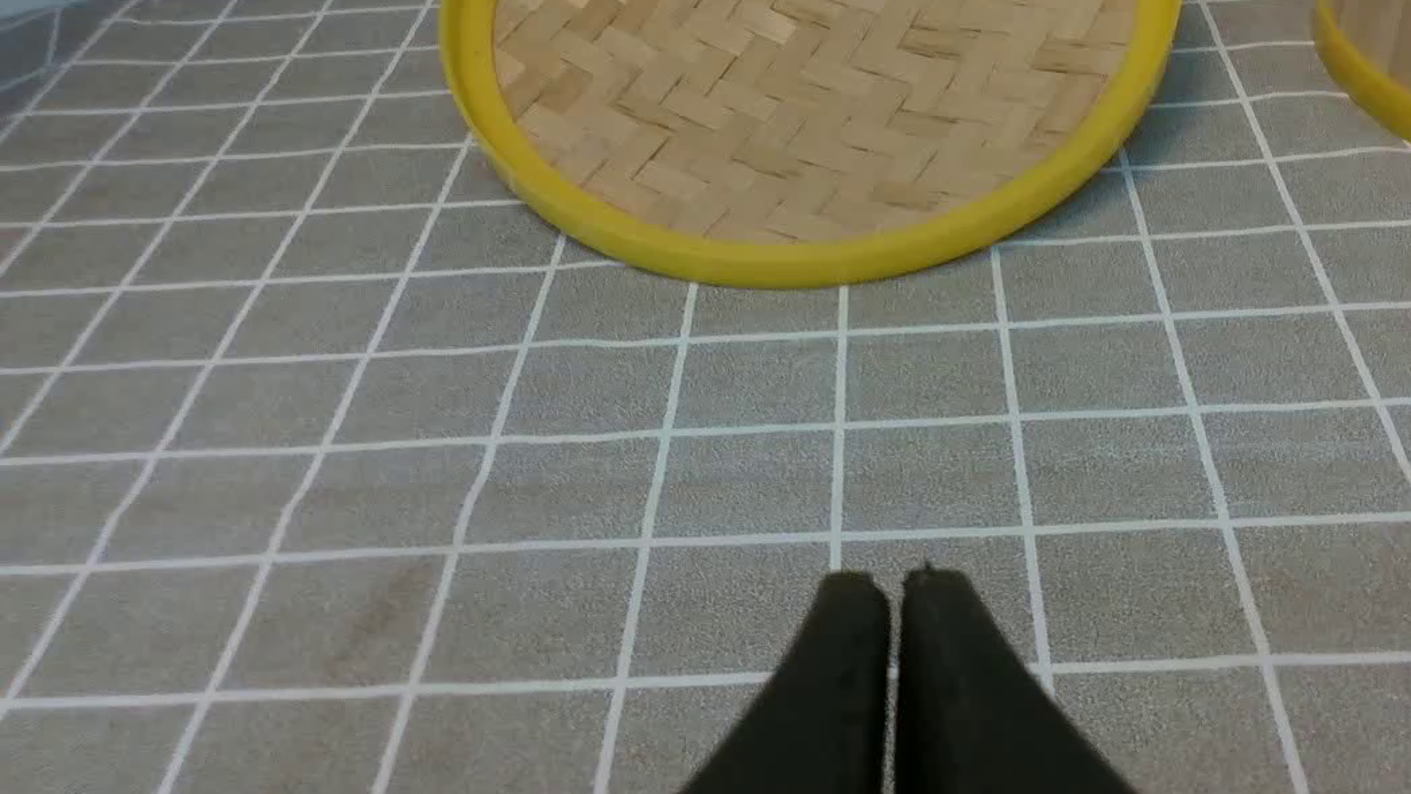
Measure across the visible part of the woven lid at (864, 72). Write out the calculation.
Real size ≈ 25.2 cm
Endpoints: (446, 72), (1163, 72)
Apparent size = 1163 - 446 = 717 px
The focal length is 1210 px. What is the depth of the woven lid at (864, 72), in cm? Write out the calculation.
Distance from the camera = focal length * real size / apparent size = 1210 * 25.2 / 717 = 42.5 cm
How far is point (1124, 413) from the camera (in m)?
0.33
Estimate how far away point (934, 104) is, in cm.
42.9
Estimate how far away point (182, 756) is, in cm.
27.0
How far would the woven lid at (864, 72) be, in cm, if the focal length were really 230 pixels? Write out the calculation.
Distance from the camera = focal length * real size / apparent size = 230 * 25.2 / 717 = 8.1 cm
